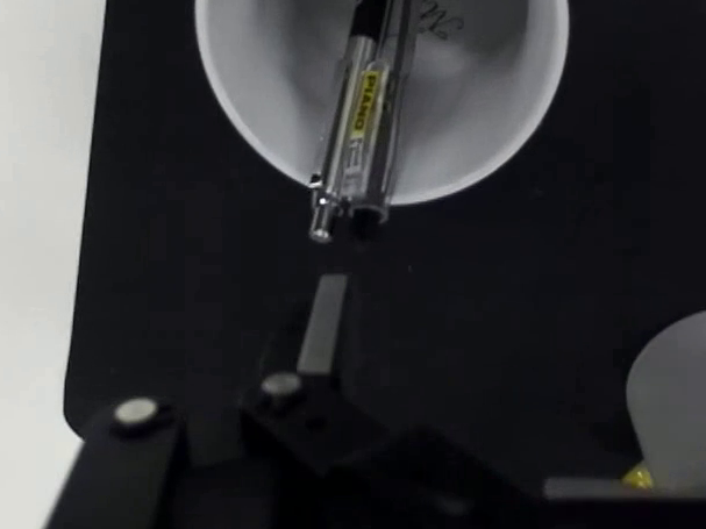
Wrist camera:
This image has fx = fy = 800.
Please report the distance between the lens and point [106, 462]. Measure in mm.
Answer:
I'd estimate 103 mm.
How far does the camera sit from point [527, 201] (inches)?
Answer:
It's about 12.1 in away.
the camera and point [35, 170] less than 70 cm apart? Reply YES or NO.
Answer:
YES.
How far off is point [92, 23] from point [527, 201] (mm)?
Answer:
Close to 178 mm.
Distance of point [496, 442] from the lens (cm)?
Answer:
The camera is 37.0 cm from point [496, 442].
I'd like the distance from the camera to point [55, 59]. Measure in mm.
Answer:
Estimated at 307 mm.
